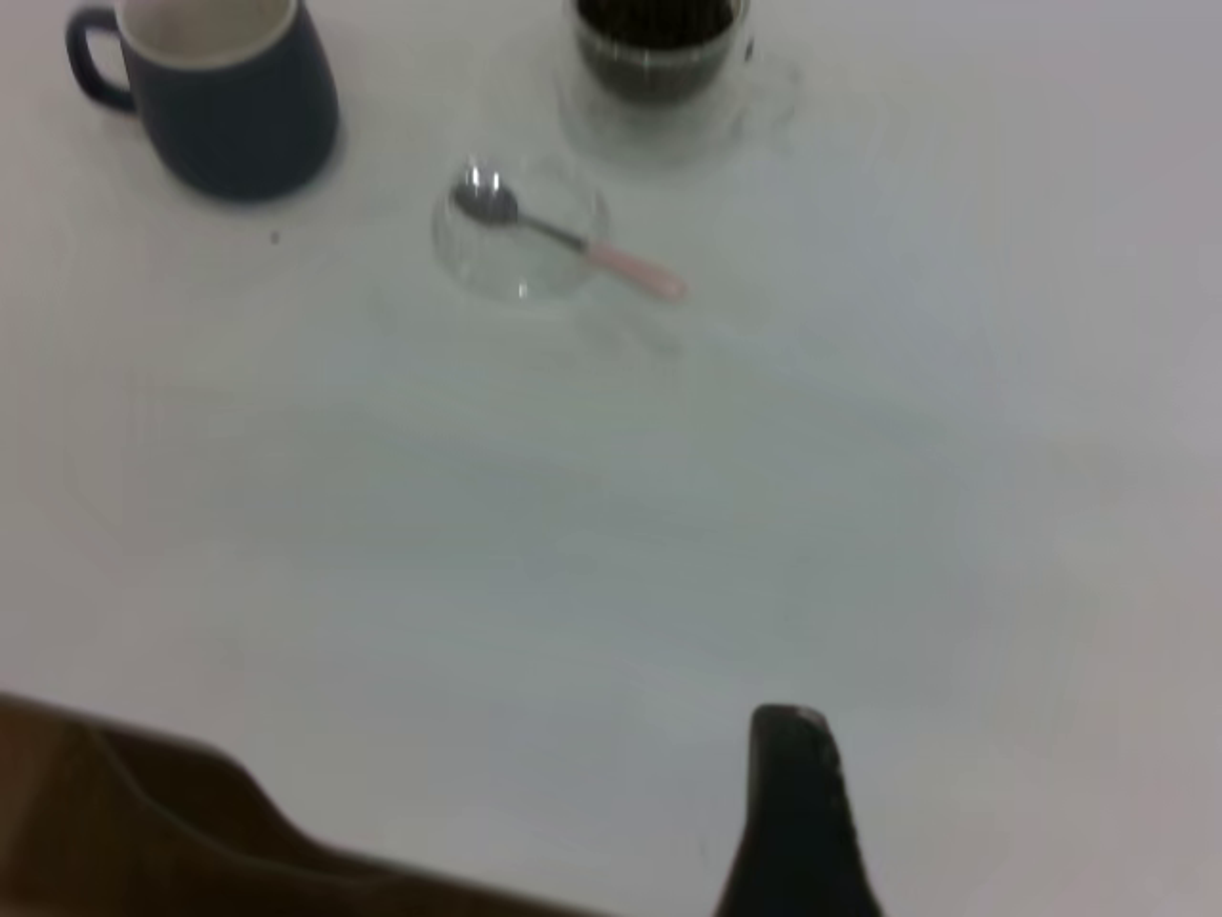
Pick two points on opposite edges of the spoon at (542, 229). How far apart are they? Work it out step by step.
Real size ~ 11.9 cm
Endpoints: (458, 181), (663, 299)
Size in the image = sqrt((663 - 458)**2 + (299 - 181)**2) = 237 px
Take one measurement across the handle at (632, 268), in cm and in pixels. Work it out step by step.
Real size ~ 5.2 cm
Endpoints: (588, 246), (684, 294)
Size in the image = sqrt((684 - 588)**2 + (294 - 246)**2) = 107 px
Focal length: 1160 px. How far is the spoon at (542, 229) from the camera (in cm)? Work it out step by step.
Depth = focal length * real size / size in the image = 1160 * 11.9 / 237 = 58.2 cm
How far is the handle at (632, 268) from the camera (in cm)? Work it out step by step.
Depth = focal length * real size / size in the image = 1160 * 5.2 / 107 = 56.4 cm
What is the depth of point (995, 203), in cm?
57.5
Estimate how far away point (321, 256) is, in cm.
55.0
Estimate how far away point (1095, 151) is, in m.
0.591
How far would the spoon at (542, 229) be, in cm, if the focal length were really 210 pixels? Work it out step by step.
Depth = focal length * real size / size in the image = 210 * 11.9 / 237 = 10.5 cm
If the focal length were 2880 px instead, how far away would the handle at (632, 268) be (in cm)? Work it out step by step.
Depth = focal length * real size / size in the image = 2880 * 5.2 / 107 = 140.0 cm
